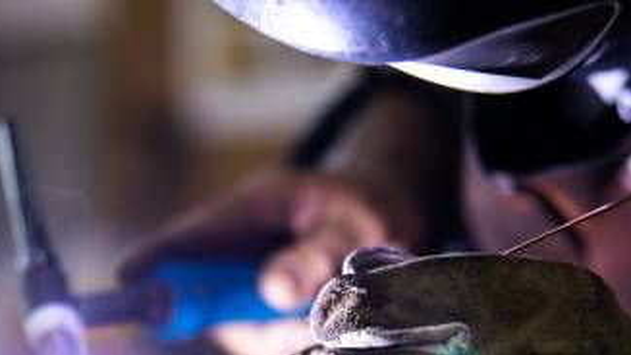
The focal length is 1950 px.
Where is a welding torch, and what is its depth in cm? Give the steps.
Position in the image: (137, 301)
Endpoints: (14, 244), (303, 313)
Span in the image = √((303 - 14)² + (313 - 244)²) = 297 px
Actual span ≈ 18.6 cm
Distance = focal length · actual span / span in the image = 1950 · 18.6 / 297 = 122.1 cm
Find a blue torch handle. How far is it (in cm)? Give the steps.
Position in the image: (213, 296)
Endpoints: (170, 296), (307, 303)
Span in the image = √((307 - 170)² + (303 - 296)²) = 137 px
Actual span ≈ 9.1 cm
Distance = focal length · actual span / span in the image = 1950 · 9.1 / 137 = 129.5 cm
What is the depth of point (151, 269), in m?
1.303
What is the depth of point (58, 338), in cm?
115.6
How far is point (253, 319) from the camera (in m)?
1.292
